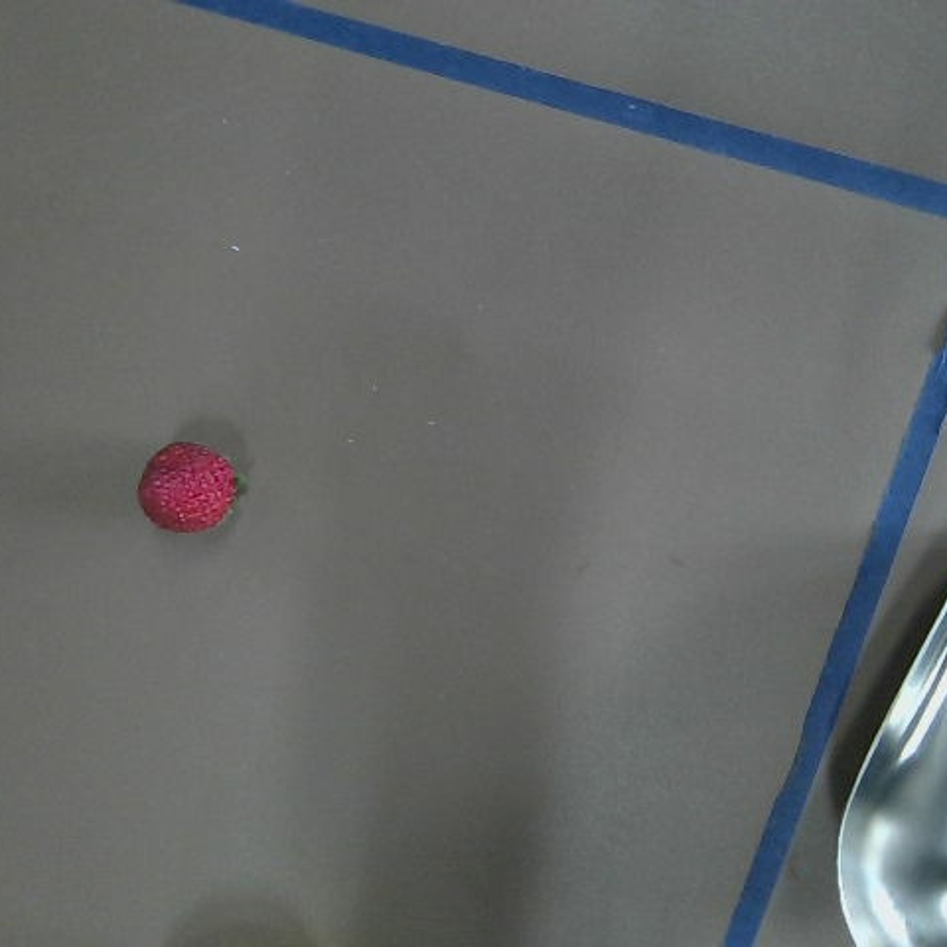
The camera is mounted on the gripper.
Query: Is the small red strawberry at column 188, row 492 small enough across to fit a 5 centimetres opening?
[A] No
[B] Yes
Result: B
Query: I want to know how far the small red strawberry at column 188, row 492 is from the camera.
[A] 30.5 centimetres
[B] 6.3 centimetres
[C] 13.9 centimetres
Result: A
